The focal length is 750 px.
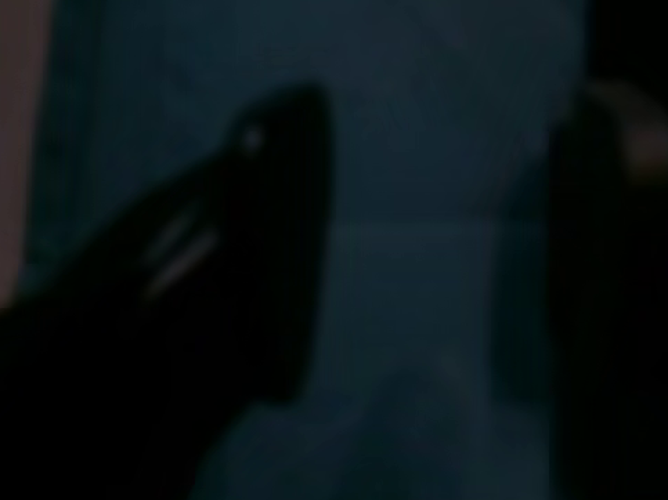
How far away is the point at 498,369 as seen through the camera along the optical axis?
0.158m

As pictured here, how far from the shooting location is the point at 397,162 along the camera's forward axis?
168 millimetres

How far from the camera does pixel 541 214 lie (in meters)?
0.159

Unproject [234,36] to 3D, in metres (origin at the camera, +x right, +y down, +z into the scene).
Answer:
(-0.023, -0.051, 0.181)

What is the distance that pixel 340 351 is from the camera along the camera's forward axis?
0.166 metres

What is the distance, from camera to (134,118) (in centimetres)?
18.4

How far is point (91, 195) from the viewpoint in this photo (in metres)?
0.184

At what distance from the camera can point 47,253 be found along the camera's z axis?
184 mm

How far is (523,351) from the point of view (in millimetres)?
157

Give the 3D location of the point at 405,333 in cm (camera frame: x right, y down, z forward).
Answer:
(1.6, 1.8, 16.3)

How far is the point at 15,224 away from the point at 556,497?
13.4 centimetres

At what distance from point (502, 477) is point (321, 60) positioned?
0.330 ft

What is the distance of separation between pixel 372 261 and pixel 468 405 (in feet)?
0.121

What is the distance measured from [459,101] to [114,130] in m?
0.080

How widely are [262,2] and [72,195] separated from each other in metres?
0.062

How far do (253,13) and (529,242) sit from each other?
8.5cm

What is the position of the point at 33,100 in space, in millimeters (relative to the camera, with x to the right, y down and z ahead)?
(-69, -36, 191)

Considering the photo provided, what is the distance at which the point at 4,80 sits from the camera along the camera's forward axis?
0.635 feet
